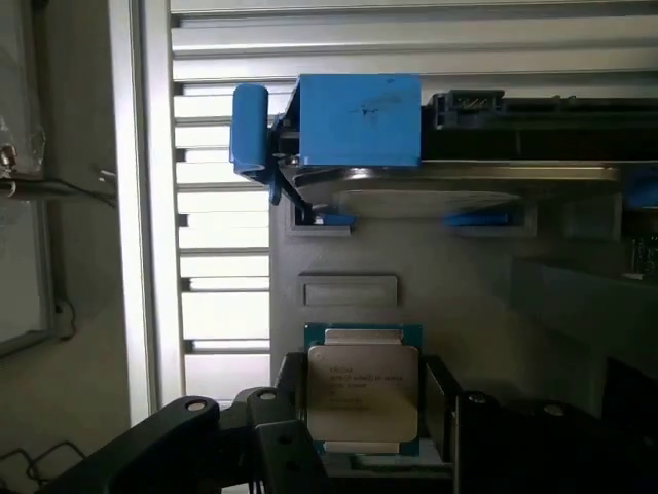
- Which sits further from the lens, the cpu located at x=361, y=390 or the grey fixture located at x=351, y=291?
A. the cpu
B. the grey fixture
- B
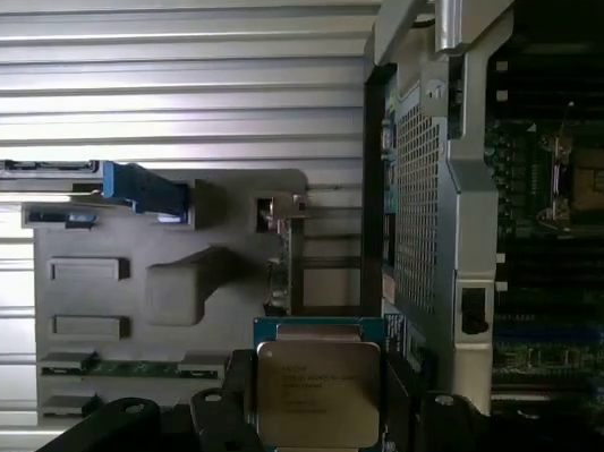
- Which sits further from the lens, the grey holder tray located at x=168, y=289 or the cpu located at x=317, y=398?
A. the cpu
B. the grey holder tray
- B
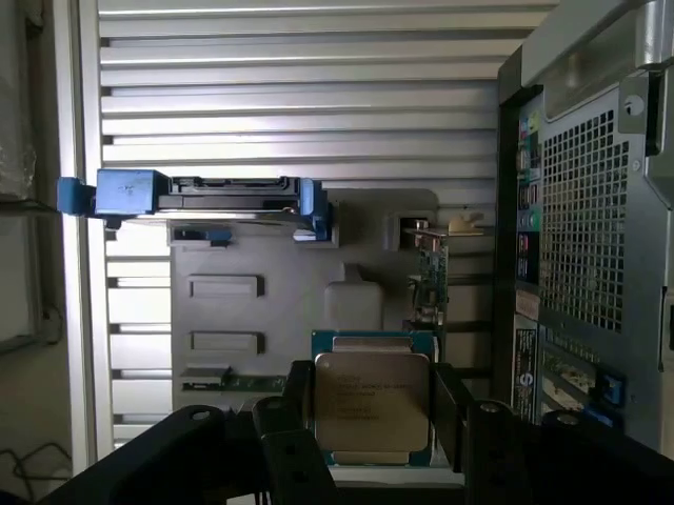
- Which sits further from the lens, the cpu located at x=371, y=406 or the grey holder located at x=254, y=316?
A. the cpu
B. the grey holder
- B
